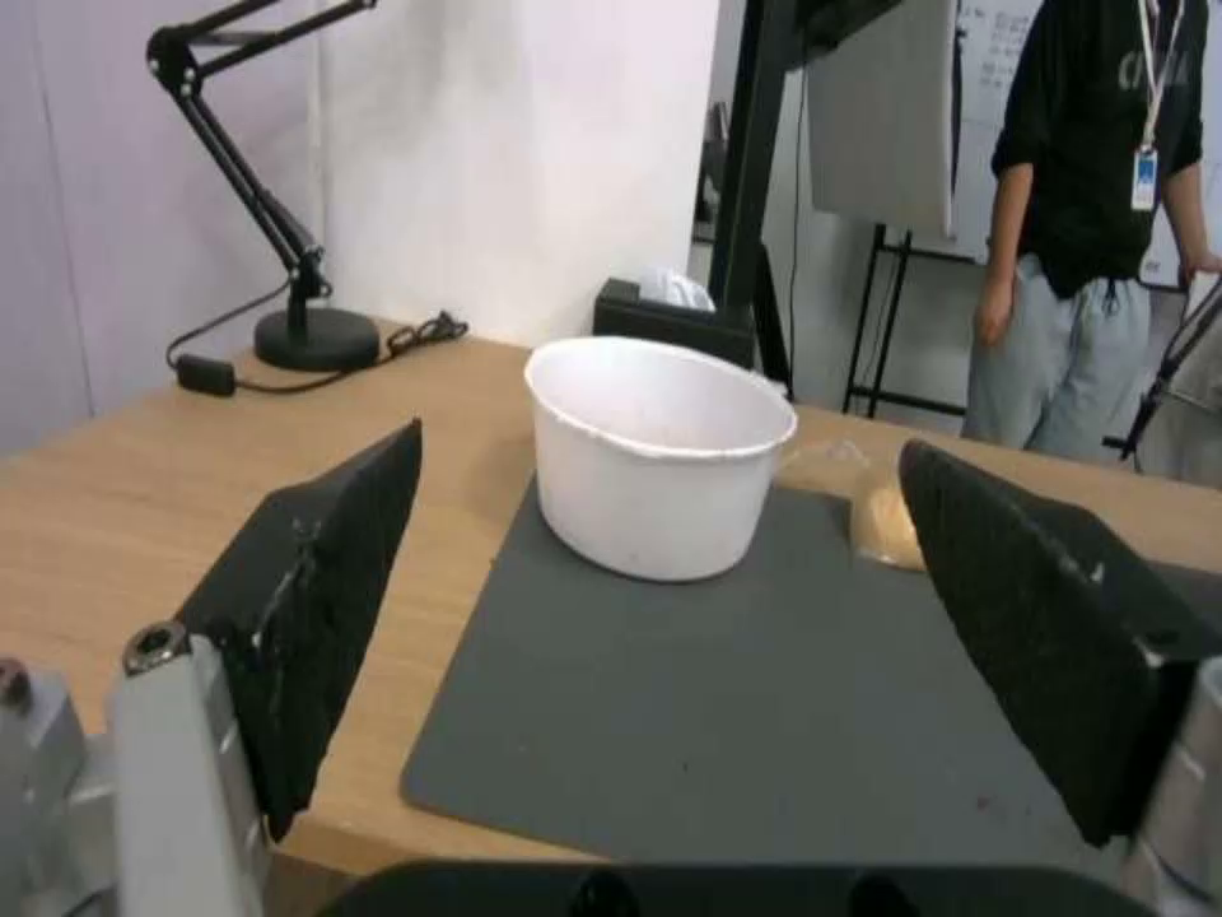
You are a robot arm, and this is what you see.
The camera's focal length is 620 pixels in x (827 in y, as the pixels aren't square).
Am I right that the bowl near [657, 460] is wider than 86 millimetres? Return a boolean.
Answer: True
Say the depth of the bowl near [657, 460]. Use mm.
Answer: Roughly 422 millimetres.
The ball near [887, 524] is how far from the camera (mm)?
Answer: Roughly 535 millimetres.
